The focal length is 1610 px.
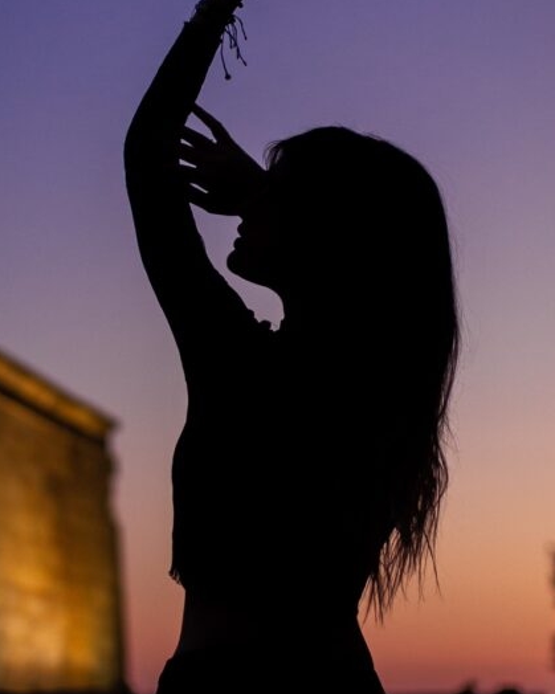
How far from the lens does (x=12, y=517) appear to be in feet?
95.9

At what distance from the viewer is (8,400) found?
29684 mm

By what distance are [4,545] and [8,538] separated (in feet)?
0.91

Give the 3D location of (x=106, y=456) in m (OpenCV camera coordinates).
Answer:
(-3.73, 2.38, 35.20)

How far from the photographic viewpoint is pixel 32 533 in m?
30.2

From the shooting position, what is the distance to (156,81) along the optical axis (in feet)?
6.68

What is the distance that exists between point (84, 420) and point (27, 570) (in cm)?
502

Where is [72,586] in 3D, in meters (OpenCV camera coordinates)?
(-4.05, 4.72, 31.92)

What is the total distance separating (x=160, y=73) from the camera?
2044 millimetres

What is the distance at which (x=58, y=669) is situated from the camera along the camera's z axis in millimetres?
30298

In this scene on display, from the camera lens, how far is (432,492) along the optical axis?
7.28 ft

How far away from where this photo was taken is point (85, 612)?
32.3 metres

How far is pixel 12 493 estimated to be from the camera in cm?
2943

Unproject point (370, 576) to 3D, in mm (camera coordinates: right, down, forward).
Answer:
(121, 299, 2103)
